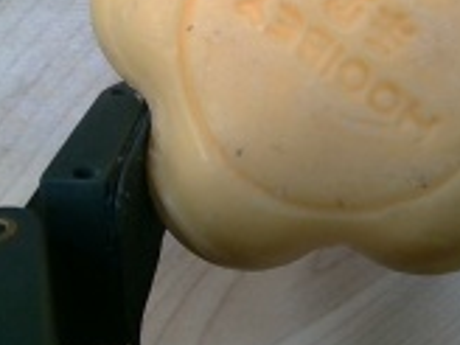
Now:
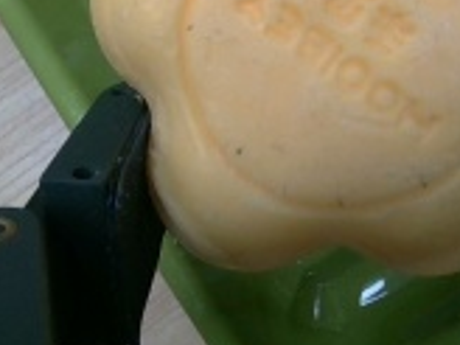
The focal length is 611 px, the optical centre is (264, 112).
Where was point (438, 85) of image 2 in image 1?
moved
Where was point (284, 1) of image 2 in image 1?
moved
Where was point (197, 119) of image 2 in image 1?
moved
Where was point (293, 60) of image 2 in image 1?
moved
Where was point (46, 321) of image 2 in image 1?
on the gripper
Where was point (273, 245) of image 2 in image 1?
on the gripper
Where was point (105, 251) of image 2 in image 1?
on the gripper
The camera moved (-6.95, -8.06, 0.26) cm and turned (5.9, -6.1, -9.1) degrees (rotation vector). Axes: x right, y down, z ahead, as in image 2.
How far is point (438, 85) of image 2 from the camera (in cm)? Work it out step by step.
In image 1: it moved, so can't triangulate
Depth by eye ≈ 6.2 cm
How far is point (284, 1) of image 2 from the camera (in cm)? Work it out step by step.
In image 1: it moved, so can't triangulate
Depth by eye ≈ 6.3 cm
